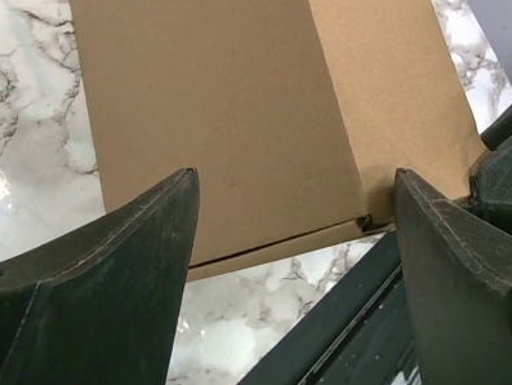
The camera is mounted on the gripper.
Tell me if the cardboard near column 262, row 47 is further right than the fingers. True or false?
False
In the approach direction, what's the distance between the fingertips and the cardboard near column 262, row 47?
4.9 centimeters
